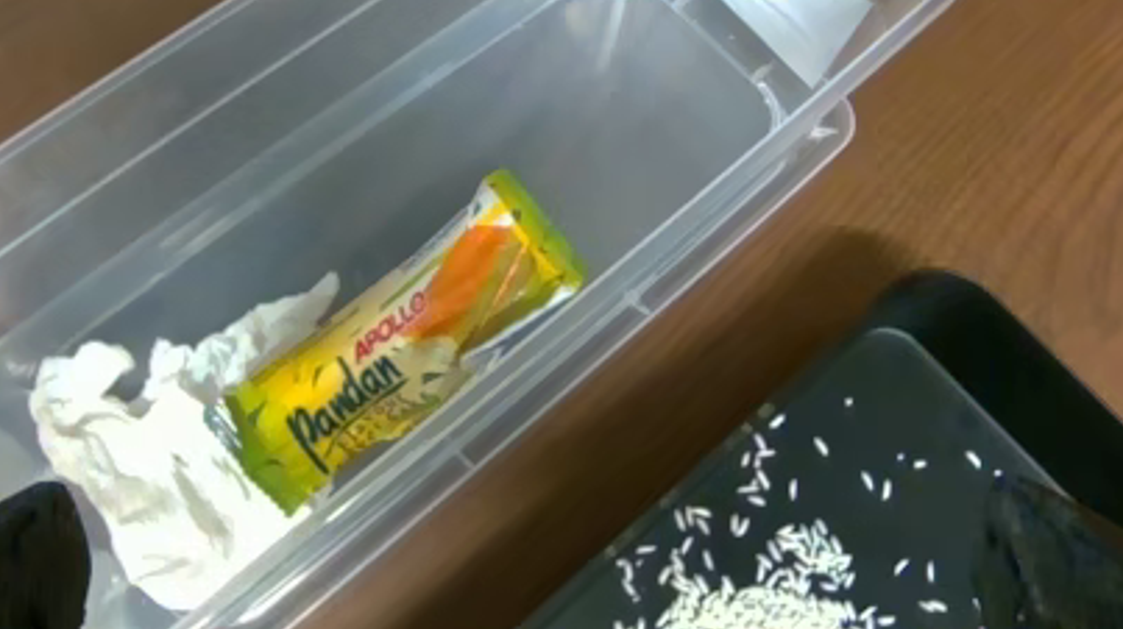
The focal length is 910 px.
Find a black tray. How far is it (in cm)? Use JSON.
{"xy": [946, 404], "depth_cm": 32.3}
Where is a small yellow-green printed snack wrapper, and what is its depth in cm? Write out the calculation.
Location: (369, 377)
Edge pixels: (247, 472), (547, 223)
Size in pixels = sqrt((547 - 247)^2 + (472 - 223)^2) = 390 px
Physical size: about 13.1 cm
Distance = focal length * physical size / size in pixels = 910 * 13.1 / 390 = 30.6 cm
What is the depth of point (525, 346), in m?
0.246
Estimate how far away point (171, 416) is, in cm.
27.9
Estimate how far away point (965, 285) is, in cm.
30.1
